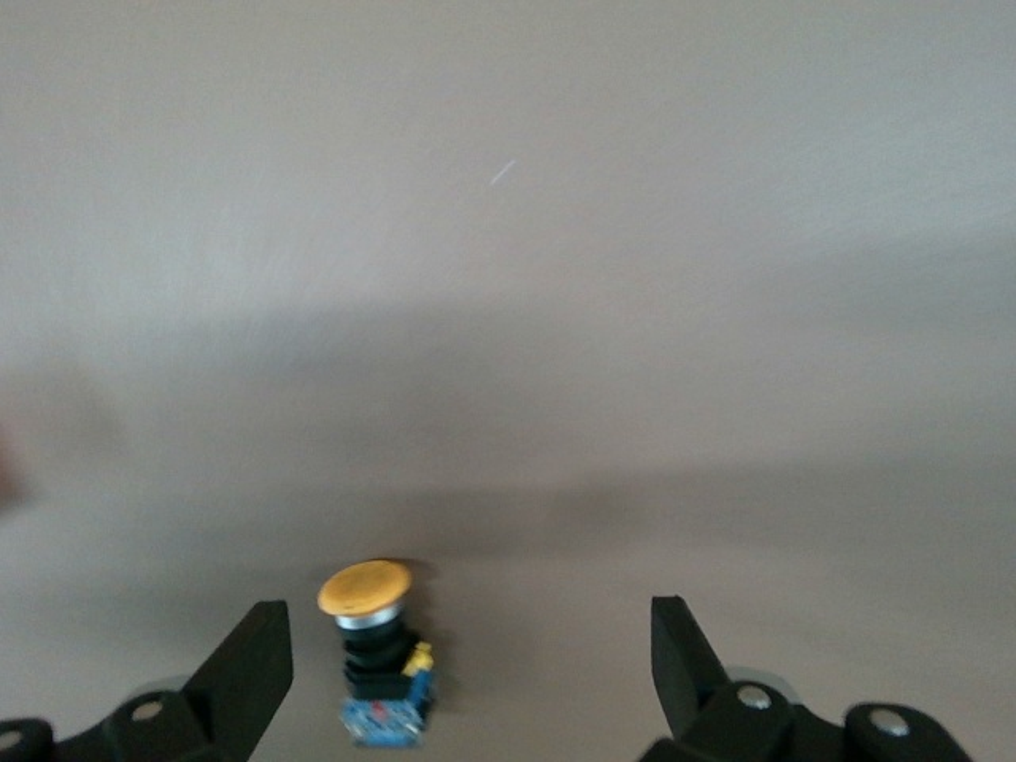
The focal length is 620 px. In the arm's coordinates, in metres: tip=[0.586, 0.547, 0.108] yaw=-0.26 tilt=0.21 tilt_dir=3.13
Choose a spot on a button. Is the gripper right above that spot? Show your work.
Button: pixel (377, 651)
Spot straight below the gripper: (534, 480)
Offset right in the image: about -0.065 m
Offset up in the image: about -0.071 m
Image right, in the arm's axes = (cos(yaw), sin(yaw)) = (cos(-0.26), sin(-0.26)) = (0.966, -0.257)
Image up, in the arm's axes = (-sin(yaw), cos(yaw)) = (0.257, 0.966)
Move = offset right * image right + offset up * image up = -0.065 * (0.966, -0.257) + (-0.071) * (0.257, 0.966) = (-0.081, -0.052) m
Target = tip + move = (0.586, 0.547) + (-0.081, -0.052) = (0.505, 0.495) m
Distance to move = sqrt((-0.081)^2 + (-0.052)^2) = 0.096 m
Lined up (within 0.02 m)? 0.096 >= 0.02, so no
